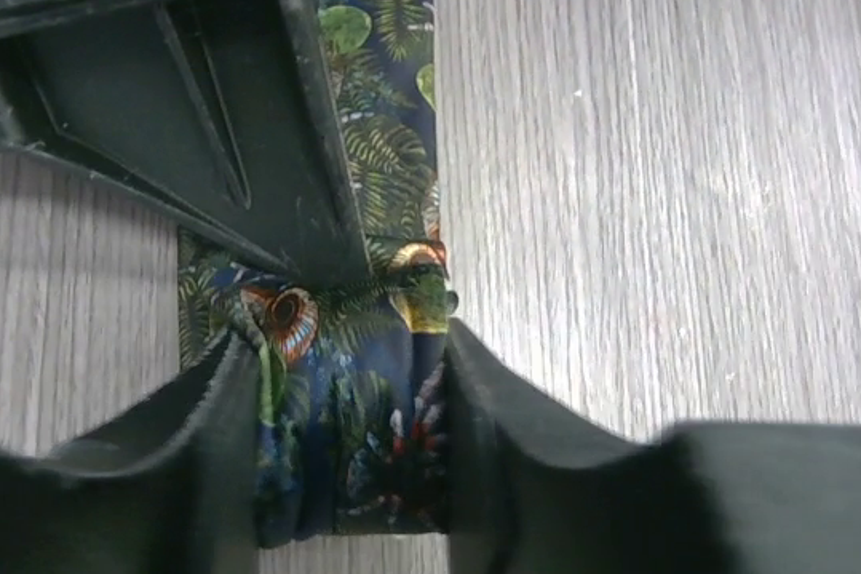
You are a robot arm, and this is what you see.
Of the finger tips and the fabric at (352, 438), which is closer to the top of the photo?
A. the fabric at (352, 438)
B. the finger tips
B.
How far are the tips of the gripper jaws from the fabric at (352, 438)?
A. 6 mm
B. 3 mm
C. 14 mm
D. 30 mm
D.
